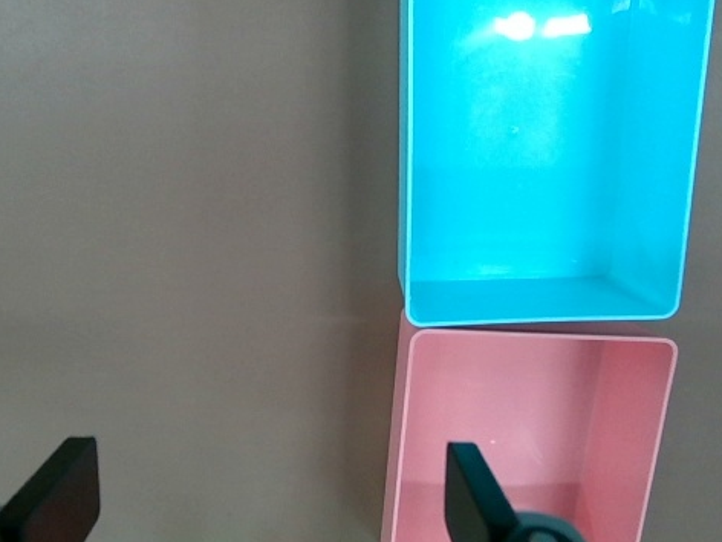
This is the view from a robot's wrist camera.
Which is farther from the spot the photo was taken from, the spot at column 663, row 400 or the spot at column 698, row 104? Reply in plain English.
Measured from the camera, the farther of the spot at column 663, row 400 and the spot at column 698, row 104 is the spot at column 663, row 400.
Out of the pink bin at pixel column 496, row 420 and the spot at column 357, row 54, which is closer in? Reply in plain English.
Looking at the pink bin at pixel column 496, row 420 and the spot at column 357, row 54, what sits nearer the lens is the spot at column 357, row 54.
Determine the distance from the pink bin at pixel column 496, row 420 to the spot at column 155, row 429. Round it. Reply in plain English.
The vector from the pink bin at pixel column 496, row 420 to the spot at column 155, row 429 has a length of 34 centimetres.
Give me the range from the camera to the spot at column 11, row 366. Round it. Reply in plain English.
In this image, the depth of the spot at column 11, row 366 is roughly 55 centimetres.
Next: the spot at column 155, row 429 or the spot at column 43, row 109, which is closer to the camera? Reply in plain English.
Depth-wise, of the spot at column 155, row 429 and the spot at column 43, row 109, the nearer is the spot at column 43, row 109.
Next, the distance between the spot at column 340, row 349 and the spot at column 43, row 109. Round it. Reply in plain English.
The distance separating the spot at column 340, row 349 and the spot at column 43, row 109 is roughly 35 centimetres.
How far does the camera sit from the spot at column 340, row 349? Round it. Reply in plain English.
The spot at column 340, row 349 sits 59 centimetres from the camera.
